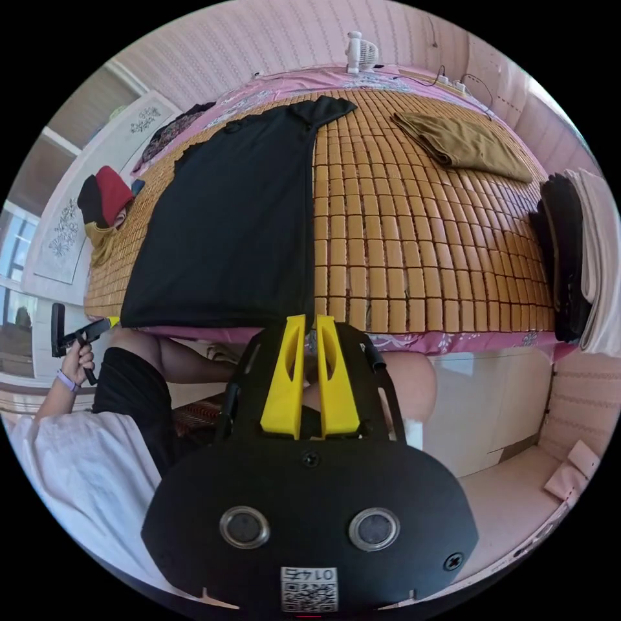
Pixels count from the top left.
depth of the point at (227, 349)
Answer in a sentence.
It's 76 centimeters away.
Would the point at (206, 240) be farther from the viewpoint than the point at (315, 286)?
Yes.
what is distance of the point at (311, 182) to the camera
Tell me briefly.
About 25 centimeters.
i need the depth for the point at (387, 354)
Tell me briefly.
Looks like 22 centimeters.
